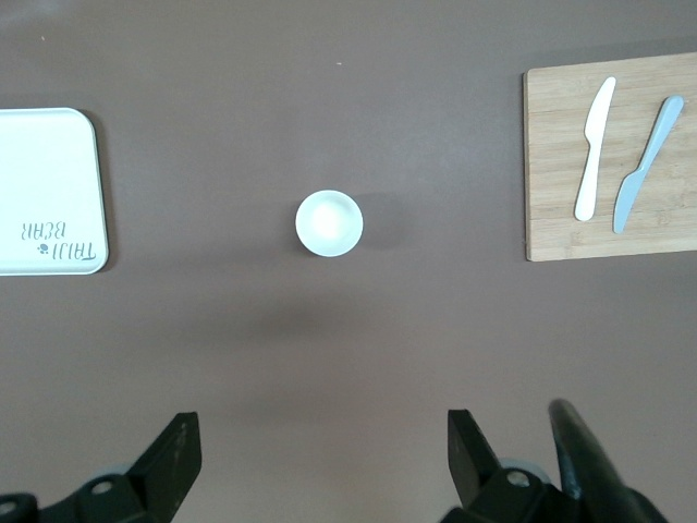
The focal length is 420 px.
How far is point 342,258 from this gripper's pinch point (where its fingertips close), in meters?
0.412

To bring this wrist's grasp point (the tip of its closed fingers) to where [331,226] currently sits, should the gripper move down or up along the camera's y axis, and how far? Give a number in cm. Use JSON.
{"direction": "up", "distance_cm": 10.3}

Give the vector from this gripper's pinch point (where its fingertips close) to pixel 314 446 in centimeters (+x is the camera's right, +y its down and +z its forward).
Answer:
(-4.3, 20.9, 45.4)

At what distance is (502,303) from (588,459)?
49.3cm

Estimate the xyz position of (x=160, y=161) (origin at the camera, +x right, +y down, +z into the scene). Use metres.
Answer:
(-0.254, -0.135, 0.559)

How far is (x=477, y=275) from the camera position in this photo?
1.859 ft

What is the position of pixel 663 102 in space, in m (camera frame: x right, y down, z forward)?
(0.381, -0.195, 0.508)

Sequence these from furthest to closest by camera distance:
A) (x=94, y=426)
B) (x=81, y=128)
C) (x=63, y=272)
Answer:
(x=94, y=426), (x=63, y=272), (x=81, y=128)

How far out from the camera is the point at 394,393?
1.966ft

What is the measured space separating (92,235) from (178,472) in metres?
0.548

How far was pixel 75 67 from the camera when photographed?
1.781 feet

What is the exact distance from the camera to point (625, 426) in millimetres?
594

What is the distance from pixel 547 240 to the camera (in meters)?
0.542

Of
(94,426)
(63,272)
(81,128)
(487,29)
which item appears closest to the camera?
(487,29)

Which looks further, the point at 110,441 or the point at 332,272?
the point at 110,441

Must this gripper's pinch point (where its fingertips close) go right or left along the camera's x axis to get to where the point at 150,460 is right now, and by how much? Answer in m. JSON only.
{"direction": "left", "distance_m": 0.045}

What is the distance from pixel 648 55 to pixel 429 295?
0.400 m

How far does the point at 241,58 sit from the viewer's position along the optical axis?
53.3cm

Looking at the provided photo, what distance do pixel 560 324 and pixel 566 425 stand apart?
51.1 cm

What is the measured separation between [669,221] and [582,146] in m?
0.151

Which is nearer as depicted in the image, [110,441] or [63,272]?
[63,272]

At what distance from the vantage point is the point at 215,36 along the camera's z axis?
0.530 m

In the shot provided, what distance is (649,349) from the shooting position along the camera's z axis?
0.573 meters

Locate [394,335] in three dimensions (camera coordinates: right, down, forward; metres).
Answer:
(0.061, 0.100, 0.585)

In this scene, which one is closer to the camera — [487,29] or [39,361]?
[487,29]

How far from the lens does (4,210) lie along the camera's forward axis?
575 millimetres

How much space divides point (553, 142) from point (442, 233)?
0.578ft
